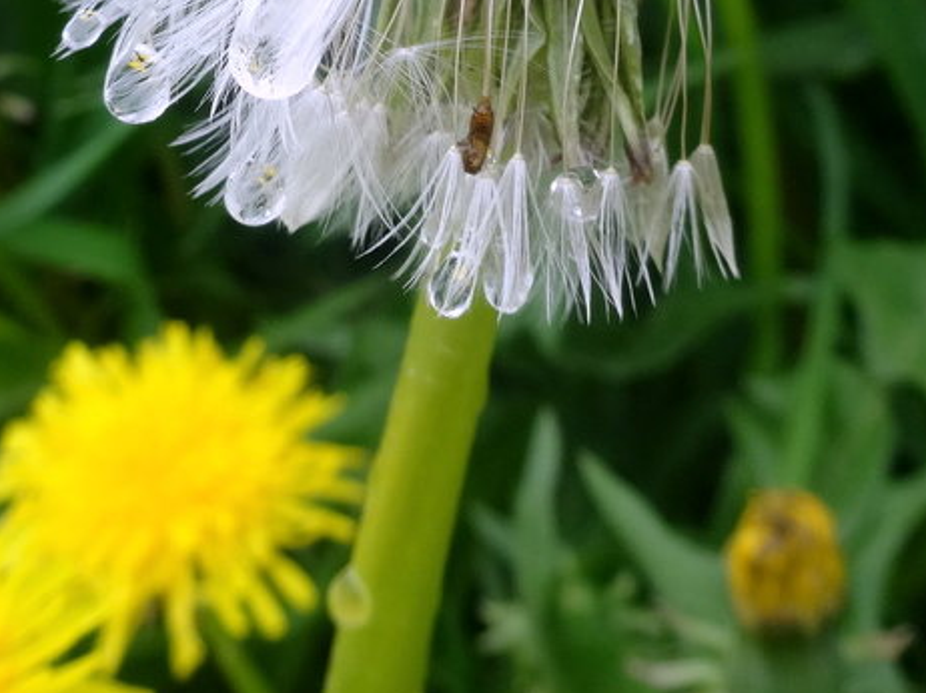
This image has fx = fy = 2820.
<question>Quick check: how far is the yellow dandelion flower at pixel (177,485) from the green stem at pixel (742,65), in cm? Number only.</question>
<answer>8.4</answer>
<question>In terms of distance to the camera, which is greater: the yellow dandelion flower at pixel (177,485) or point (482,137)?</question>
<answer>yellow dandelion flower at pixel (177,485)</answer>
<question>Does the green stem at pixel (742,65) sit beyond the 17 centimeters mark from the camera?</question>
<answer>yes</answer>
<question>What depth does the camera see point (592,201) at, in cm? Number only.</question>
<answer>18.8</answer>
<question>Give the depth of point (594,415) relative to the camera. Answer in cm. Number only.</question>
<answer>32.3</answer>
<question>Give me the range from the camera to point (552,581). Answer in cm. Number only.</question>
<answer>27.1</answer>
